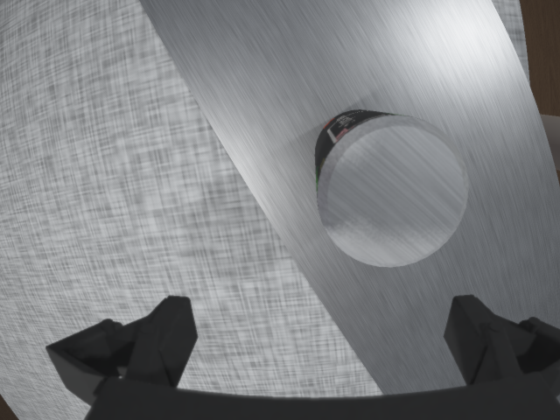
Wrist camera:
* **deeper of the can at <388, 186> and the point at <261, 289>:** the point at <261, 289>
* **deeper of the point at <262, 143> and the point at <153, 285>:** the point at <153, 285>
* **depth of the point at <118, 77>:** 245 mm
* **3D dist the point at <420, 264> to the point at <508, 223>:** 90 mm
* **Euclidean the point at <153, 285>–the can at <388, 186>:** 250 mm
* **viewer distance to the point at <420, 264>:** 269 mm
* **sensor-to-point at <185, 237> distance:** 282 mm
